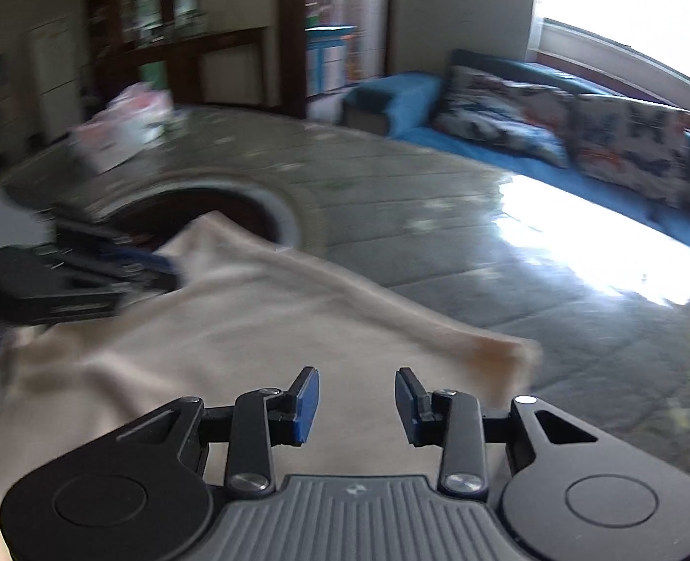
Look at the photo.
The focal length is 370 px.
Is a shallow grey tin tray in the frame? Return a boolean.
false
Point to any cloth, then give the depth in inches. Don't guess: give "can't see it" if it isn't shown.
(257, 330), 8.7 in
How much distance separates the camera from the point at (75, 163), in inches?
about 18.6 in
